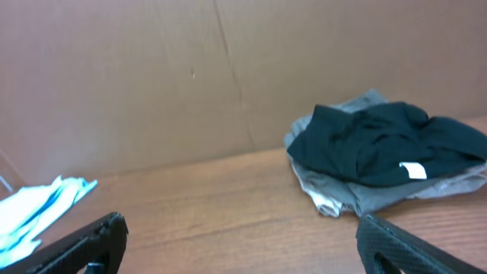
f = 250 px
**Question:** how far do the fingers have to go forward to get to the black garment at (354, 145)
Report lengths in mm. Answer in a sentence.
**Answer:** Looking down the gripper's axis, the fingertips are behind the black garment at (354, 145) by 313 millimeters.

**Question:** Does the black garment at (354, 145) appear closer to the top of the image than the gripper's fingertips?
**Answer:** Yes.

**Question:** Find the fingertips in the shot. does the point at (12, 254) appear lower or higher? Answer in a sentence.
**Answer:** The point at (12, 254) is lower in the shot.

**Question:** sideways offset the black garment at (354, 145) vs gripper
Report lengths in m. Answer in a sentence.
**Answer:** The lateral offset of the black garment at (354, 145) from the gripper fingertips is 0.195 meters right.

